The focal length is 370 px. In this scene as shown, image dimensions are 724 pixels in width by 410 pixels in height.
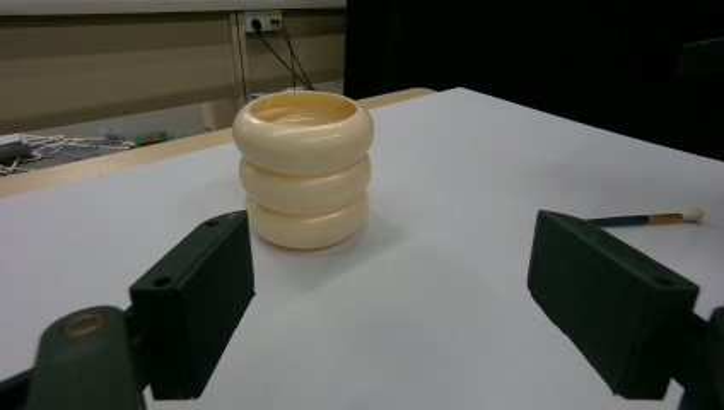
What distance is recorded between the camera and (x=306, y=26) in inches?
70.78

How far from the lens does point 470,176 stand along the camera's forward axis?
0.411m

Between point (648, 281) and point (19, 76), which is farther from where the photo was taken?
point (19, 76)

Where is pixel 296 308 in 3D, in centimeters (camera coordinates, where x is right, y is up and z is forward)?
(-4.3, -6.6, 23.9)

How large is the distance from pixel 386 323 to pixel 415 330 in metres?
0.018

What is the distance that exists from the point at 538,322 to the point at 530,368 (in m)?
0.039

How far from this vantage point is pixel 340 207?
0.900ft

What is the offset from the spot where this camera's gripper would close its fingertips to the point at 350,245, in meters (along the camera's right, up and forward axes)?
(-0.019, -0.024, 0.184)

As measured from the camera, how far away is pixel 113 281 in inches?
9.90

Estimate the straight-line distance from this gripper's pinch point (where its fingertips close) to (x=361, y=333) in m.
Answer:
0.133

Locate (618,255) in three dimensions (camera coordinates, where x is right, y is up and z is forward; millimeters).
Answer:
(51, -10, 73)

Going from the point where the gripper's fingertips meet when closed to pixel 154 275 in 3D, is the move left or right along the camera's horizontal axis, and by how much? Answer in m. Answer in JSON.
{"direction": "left", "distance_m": 0.048}

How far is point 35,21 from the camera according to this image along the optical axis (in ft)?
4.102

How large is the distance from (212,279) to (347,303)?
0.582 ft

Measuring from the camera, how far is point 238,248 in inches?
3.55

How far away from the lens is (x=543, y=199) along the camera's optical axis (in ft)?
1.231

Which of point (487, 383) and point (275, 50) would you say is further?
point (275, 50)

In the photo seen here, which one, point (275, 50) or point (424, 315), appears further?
point (275, 50)

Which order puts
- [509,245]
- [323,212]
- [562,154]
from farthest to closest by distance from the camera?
[562,154], [509,245], [323,212]

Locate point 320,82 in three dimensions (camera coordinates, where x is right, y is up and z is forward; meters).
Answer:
(-0.223, 0.652, 1.971)

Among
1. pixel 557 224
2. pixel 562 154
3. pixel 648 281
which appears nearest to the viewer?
pixel 648 281

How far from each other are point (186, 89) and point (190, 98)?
0.044m

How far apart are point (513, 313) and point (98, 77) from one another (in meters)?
1.746

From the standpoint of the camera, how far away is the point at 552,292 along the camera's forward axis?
0.090 m

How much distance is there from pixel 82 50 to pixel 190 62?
39.2 cm

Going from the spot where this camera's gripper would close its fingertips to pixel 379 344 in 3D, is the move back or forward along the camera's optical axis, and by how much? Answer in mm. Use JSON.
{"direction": "forward", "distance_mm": 107}

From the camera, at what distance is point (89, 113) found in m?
1.470
